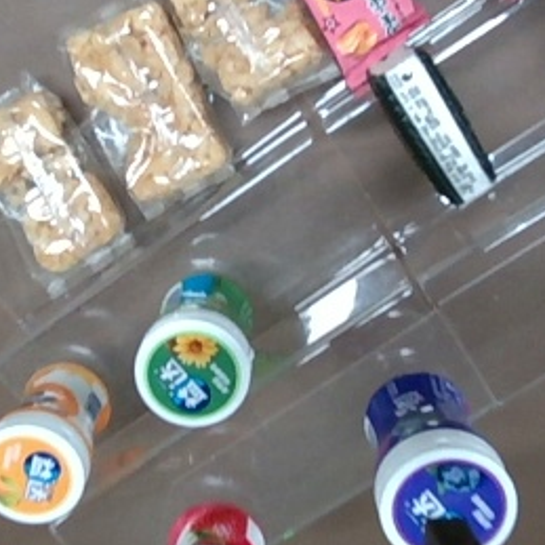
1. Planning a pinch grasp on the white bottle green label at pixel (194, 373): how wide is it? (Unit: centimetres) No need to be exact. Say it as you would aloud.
Four centimetres.
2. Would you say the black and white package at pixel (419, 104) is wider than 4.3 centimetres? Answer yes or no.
No.
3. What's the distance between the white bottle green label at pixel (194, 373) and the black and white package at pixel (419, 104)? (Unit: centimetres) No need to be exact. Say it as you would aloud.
Sixteen centimetres.
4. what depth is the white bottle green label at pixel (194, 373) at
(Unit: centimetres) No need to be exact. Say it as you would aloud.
Thirty-eight centimetres.
